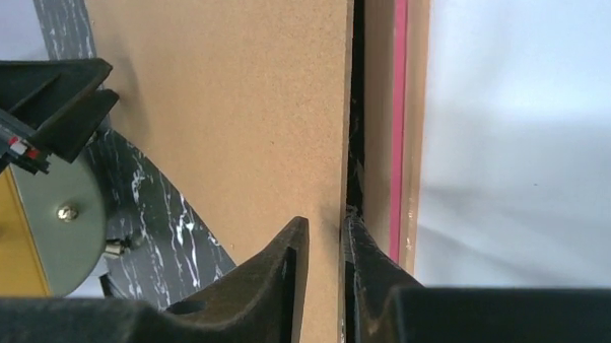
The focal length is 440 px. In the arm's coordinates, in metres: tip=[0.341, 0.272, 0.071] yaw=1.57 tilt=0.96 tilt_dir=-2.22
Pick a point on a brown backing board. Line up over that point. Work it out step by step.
Brown backing board: at (219, 1)
Going straight down, the gripper lands at: (405, 192)
Offset right in the picture ≈ -0.103 m
Offset up in the picture ≈ 0.073 m
Picture right, in the arm's axes = (cos(yaw), sin(yaw)) = (cos(1.57), sin(1.57)) = (0.001, 1.000)
Picture up, in the arm's axes = (-sin(yaw), cos(yaw)) = (-1.000, 0.001)
Move = offset right · picture right + offset up · picture up = -0.103 · (0.001, 1.000) + 0.073 · (-1.000, 0.001) = (-0.073, -0.103) m
New position = tip + move = (0.341, 0.272) + (-0.073, -0.103) = (0.268, 0.169) m
Distance to move = √((-0.073)² + (-0.103)²) = 0.126 m
Already lined up (within 0.02 m)? 0.126 ≥ 0.02, so no
